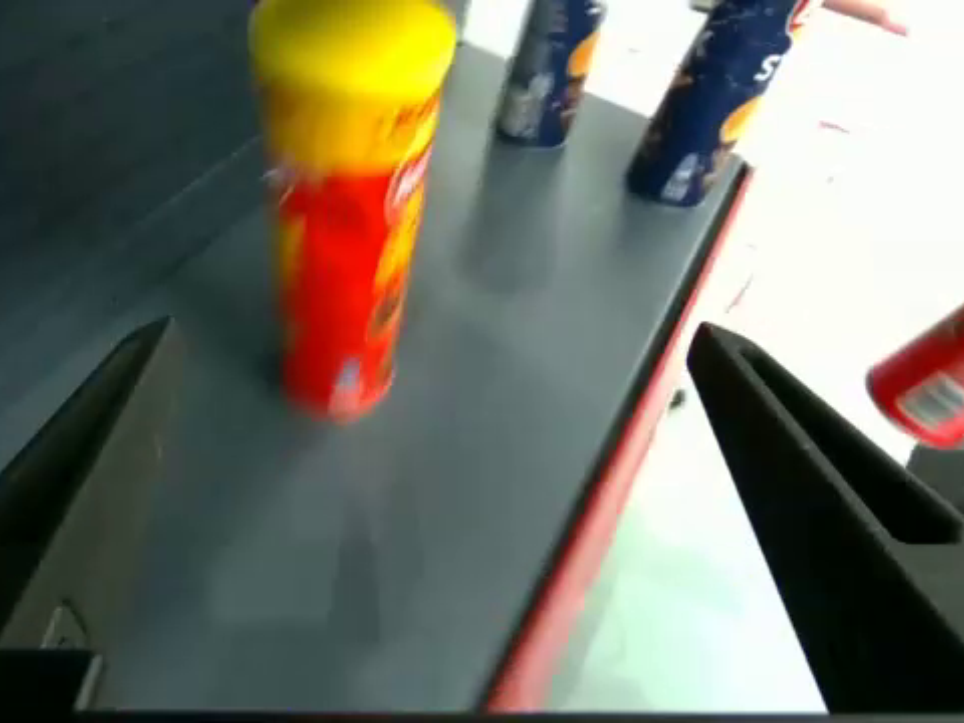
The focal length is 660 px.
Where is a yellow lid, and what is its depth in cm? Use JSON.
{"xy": [340, 47], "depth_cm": 21.8}
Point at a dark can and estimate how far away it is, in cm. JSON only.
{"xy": [742, 43], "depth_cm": 41.6}
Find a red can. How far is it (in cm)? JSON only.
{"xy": [950, 382], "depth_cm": 24.7}
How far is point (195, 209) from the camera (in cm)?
43.1
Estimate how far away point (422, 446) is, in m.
0.372
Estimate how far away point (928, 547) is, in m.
0.080
